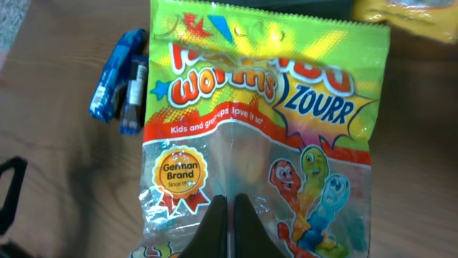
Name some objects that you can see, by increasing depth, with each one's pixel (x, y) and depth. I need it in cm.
1. blue wrapped candy bar: [130, 121]; 37.4 cm
2. blue wrapped candy bar: [104, 105]; 39.2 cm

